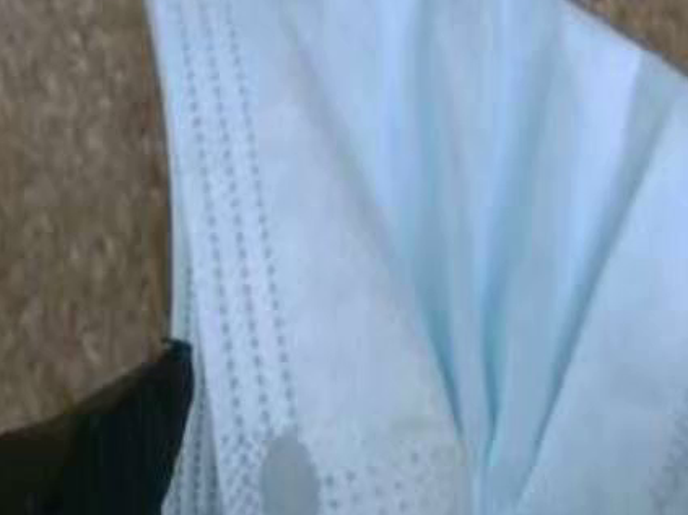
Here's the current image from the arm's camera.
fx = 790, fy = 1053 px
Q1. camera to the folded tissue at (487, 341) distance pls
Tell me briefly.
A1. It's about 130 mm away.

Q2. What's the distance to the point at (555, 437) from the camera position? Tell me briefly.
A2. 130 mm.

Q3. how far away is the folded tissue at (487, 341) from the point at (334, 335)
Tell me briefly.
A3. About 26 mm, straight-line.

Q4. How far away does the point at (345, 195) sit from the point where this was shot? Tell me briefly.
A4. It's 132 mm away.

Q5. how far the point at (565, 239) from the point at (345, 195)
Tell me briefly.
A5. Looks like 39 mm.

Q6. What depth would a depth sensor at the camera report for the point at (565, 239)? Tell me briefly.
A6. Approximately 135 mm.

Q7. Compute the depth of the point at (314, 28) in camera coordinates. Tell me briefly.
A7. I'd say 138 mm.

Q8. What's the z-distance of the point at (334, 335) from the camera? Tell me briefly.
A8. Estimated at 128 mm.

